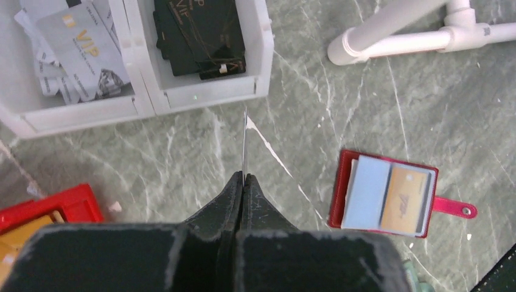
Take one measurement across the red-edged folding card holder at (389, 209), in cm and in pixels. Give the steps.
Physical size ≈ 9.9 cm
Edges: (399, 233), (412, 163)
Apparent size = √((412 − 399)² + (233 − 163)²) = 71 px
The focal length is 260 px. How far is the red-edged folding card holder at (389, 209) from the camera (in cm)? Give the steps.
Depth = focal length × physical size ÷ apparent size = 260 × 9.9 ÷ 71 = 36.3 cm
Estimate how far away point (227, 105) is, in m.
0.313
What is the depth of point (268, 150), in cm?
32.6
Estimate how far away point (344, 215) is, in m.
0.335
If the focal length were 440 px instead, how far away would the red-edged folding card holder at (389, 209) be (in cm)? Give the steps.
Depth = focal length × physical size ÷ apparent size = 440 × 9.9 ÷ 71 = 61.4 cm
